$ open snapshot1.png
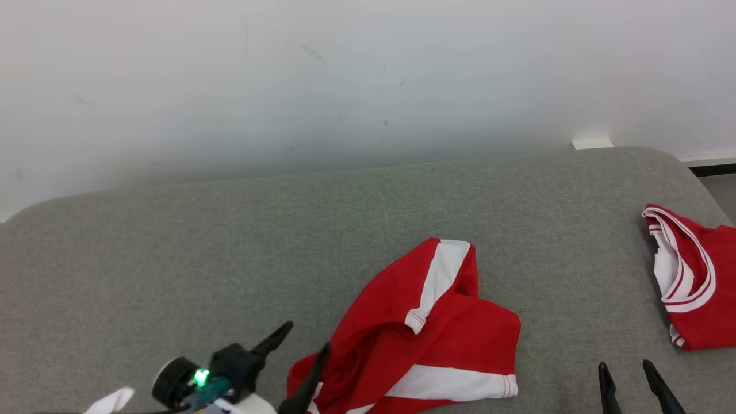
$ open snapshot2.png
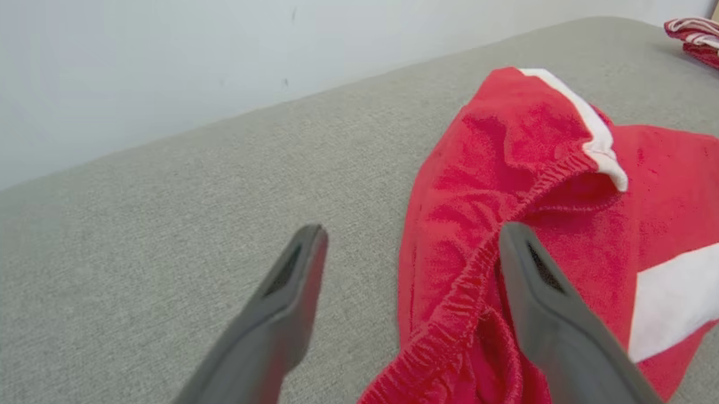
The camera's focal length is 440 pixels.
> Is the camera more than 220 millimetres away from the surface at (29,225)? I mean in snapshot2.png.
Yep
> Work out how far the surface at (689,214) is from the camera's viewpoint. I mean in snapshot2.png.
Approximately 202 millimetres.
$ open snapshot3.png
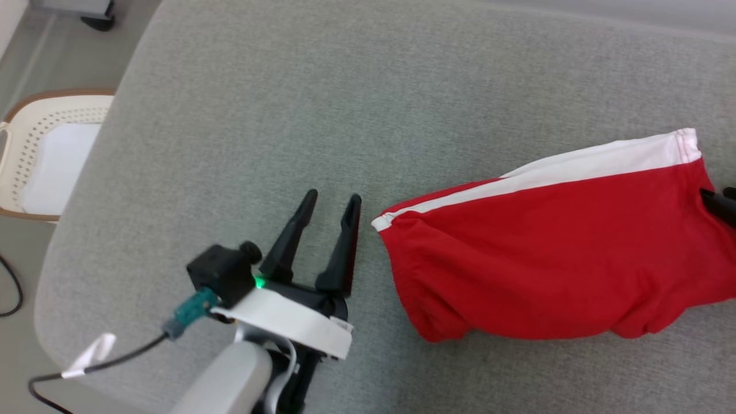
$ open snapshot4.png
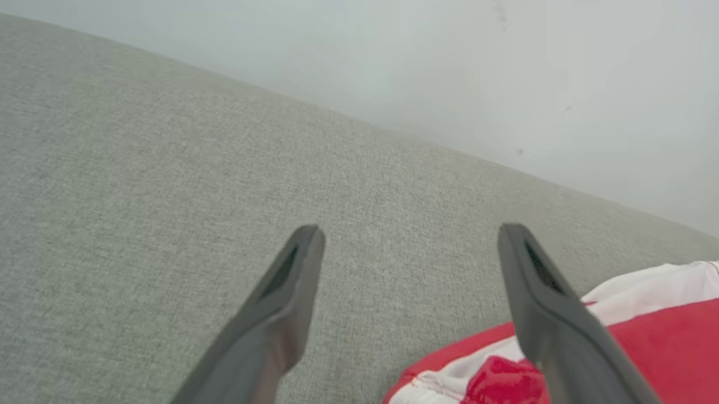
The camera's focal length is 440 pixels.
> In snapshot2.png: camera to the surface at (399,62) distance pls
The camera is 720 millimetres from the surface at (399,62).
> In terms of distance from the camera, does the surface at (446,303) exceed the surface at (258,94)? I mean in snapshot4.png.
Nope
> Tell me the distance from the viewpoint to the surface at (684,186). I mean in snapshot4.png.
The surface at (684,186) sits about 626 millimetres away.
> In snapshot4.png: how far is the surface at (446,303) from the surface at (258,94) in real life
About 224 millimetres, straight-line.
